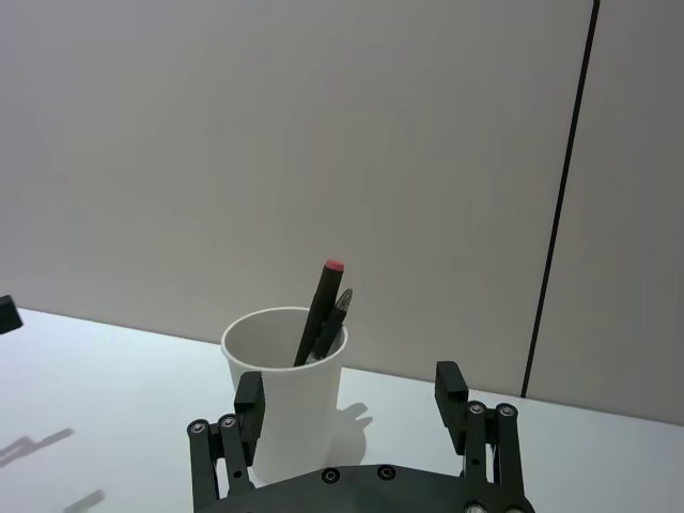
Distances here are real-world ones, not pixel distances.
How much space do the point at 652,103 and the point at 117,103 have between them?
0.480 m

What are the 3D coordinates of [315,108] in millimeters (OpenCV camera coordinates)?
(-23, -132, 374)

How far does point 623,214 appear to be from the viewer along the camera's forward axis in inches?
12.65

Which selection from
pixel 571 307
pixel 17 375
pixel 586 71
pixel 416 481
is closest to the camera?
pixel 416 481

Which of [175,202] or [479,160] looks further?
[175,202]

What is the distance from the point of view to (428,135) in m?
0.349

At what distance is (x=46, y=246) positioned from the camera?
535 millimetres

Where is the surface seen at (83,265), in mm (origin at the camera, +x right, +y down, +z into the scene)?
(-329, 11, 532)

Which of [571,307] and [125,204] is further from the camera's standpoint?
[125,204]

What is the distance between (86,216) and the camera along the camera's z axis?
0.505 meters

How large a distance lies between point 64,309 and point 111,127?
10.63 inches

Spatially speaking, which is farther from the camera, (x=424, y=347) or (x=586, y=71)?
(x=424, y=347)

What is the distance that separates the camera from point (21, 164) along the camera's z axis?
0.497 m

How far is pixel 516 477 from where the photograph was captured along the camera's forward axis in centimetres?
11.9

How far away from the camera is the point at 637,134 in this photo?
29.9 centimetres

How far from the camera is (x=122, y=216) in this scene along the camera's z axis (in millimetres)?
494

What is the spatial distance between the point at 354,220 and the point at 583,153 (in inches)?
7.70

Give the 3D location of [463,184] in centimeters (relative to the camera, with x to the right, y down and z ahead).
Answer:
(10.2, -6.1, 35.3)

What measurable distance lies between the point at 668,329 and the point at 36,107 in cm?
66.1

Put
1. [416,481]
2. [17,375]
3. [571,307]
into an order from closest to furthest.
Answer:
[416,481] → [571,307] → [17,375]

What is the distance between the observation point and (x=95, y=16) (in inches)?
16.07

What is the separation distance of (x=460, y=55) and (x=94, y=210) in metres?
0.437

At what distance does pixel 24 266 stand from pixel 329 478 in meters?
0.614
